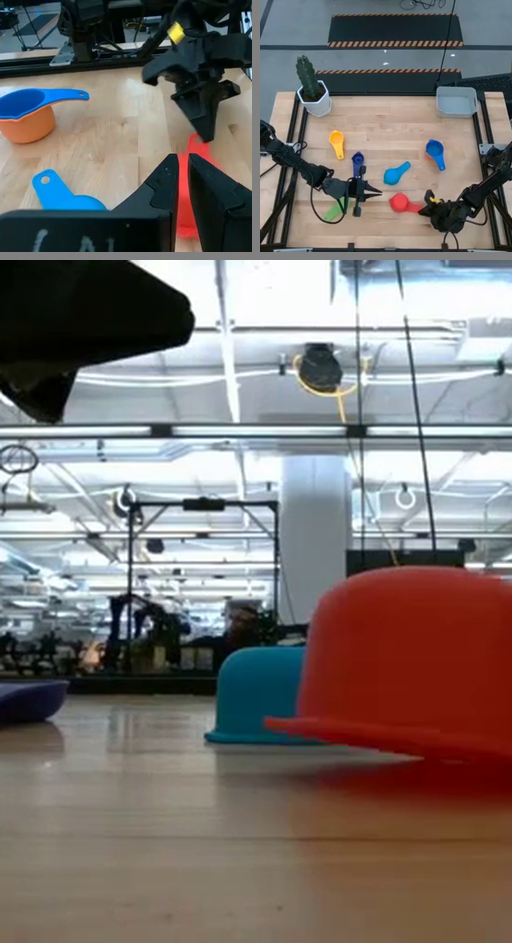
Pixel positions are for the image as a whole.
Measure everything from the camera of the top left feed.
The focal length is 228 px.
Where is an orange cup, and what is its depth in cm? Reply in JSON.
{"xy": [21, 115], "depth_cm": 31.1}
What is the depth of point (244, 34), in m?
0.276
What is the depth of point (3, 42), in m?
3.452
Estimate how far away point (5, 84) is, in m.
0.510
